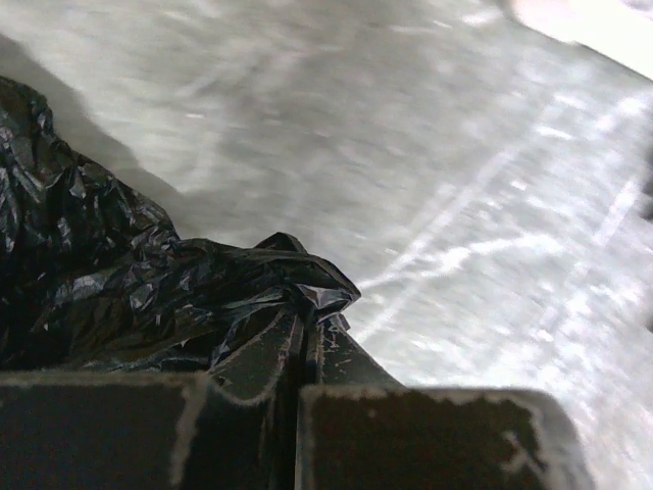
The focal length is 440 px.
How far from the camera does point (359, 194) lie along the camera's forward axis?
23.1cm

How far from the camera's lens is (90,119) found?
0.568 feet

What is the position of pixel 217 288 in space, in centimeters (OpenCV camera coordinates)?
(-4.0, 1.6, 16.3)

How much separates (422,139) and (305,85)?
7.2cm

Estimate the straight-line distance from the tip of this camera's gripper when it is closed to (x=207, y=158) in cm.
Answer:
8.7

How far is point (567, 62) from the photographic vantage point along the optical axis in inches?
10.25

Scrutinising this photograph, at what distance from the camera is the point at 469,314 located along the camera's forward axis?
11.41 inches

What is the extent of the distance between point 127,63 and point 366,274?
153 mm

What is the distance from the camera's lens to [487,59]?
9.34 inches

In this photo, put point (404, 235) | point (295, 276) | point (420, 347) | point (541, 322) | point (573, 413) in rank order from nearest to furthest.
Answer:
point (295, 276) → point (404, 235) → point (420, 347) → point (541, 322) → point (573, 413)

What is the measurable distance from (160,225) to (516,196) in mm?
211

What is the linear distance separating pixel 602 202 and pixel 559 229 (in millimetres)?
42

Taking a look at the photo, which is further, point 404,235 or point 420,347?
point 420,347

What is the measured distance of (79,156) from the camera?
0.563 ft

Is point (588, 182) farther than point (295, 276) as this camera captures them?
Yes

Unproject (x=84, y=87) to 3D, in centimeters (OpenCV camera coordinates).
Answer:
(-9.3, -6.1, 16.9)

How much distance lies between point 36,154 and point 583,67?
294 millimetres

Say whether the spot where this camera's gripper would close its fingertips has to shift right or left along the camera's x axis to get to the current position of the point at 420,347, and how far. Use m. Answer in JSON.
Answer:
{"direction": "right", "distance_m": 0.065}

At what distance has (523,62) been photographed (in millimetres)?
247

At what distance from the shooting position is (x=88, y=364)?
17.2cm

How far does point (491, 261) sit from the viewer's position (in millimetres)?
283

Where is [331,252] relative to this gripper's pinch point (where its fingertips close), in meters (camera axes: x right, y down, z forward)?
(0.007, -0.014, 0.085)

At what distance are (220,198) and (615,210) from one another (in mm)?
286

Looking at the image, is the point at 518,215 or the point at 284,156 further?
the point at 518,215

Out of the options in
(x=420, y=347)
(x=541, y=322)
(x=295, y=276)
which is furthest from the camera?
(x=541, y=322)

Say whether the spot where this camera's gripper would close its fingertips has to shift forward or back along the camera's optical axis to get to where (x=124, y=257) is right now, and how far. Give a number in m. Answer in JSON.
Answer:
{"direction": "forward", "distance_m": 0.029}

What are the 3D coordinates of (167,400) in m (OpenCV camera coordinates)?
(-0.012, 0.012, 0.033)
